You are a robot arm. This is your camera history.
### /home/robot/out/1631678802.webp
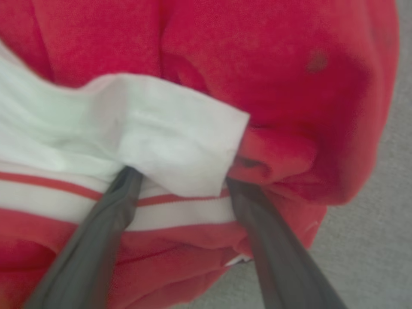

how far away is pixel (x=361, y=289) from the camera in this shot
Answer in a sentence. By my estimate, pixel (x=361, y=289) is 10.7 centimeters from the camera.
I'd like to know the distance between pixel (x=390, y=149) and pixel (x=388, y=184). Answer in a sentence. The distance separating pixel (x=390, y=149) and pixel (x=388, y=184) is roughly 1.6 centimeters.
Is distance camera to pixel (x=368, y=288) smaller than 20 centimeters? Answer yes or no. yes
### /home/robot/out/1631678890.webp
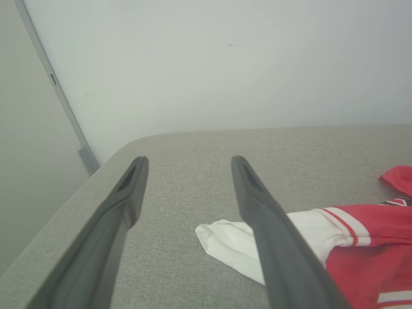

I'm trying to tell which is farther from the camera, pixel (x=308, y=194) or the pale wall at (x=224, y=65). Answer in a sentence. Between pixel (x=308, y=194) and the pale wall at (x=224, y=65), the more distant from the lens is the pale wall at (x=224, y=65).
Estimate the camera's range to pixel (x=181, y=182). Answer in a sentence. In this image, the depth of pixel (x=181, y=182) is roughly 33.4 centimeters.
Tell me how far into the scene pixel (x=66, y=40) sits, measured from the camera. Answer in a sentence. The range from the camera to pixel (x=66, y=40) is 61.5 centimeters.
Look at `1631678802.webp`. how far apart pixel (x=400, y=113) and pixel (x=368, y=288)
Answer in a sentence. From pixel (x=400, y=113) to pixel (x=368, y=288) it is 8.6 centimeters.
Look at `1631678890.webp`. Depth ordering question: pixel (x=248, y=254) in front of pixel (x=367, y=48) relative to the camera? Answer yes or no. yes
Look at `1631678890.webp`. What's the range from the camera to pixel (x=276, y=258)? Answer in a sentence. In camera coordinates, pixel (x=276, y=258) has a depth of 6.5 centimeters.
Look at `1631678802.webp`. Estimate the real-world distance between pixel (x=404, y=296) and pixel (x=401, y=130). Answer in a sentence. Between pixel (x=404, y=296) and pixel (x=401, y=130), the distance is 8.8 centimeters.
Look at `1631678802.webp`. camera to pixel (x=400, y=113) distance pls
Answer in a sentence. From the lens, pixel (x=400, y=113) is about 9.5 centimeters away.
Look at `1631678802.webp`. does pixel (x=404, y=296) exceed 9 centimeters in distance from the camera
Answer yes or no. yes
